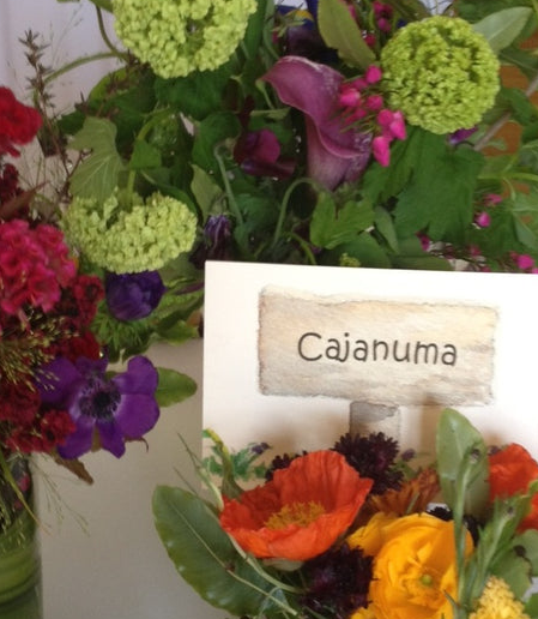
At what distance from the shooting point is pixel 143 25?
0.55m

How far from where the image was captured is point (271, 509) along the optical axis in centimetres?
58

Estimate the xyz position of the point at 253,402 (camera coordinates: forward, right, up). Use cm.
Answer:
(67, -1, -5)

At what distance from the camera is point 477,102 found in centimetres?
56

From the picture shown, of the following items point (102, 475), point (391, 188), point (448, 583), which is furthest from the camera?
point (102, 475)

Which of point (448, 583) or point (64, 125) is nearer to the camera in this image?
point (448, 583)

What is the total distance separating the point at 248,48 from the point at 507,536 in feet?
0.94

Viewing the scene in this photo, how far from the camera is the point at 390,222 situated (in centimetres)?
66

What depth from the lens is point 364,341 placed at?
0.65 meters

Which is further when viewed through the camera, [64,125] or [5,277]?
[64,125]

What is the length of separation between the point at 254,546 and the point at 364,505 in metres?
0.09

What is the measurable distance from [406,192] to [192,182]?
0.38 feet

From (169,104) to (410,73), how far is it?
14cm

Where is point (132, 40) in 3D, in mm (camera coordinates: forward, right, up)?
(560, -62, 122)

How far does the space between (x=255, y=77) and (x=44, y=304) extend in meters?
0.21

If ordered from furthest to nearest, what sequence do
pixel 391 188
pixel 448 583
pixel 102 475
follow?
1. pixel 102 475
2. pixel 391 188
3. pixel 448 583

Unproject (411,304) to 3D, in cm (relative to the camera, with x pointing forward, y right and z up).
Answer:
(64, 7, 0)

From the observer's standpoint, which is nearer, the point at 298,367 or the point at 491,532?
the point at 491,532

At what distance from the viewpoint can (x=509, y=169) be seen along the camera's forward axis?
68cm

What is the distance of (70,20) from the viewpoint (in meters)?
2.26

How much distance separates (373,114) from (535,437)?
20cm

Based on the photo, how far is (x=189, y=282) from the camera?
0.72 m

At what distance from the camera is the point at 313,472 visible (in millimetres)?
573
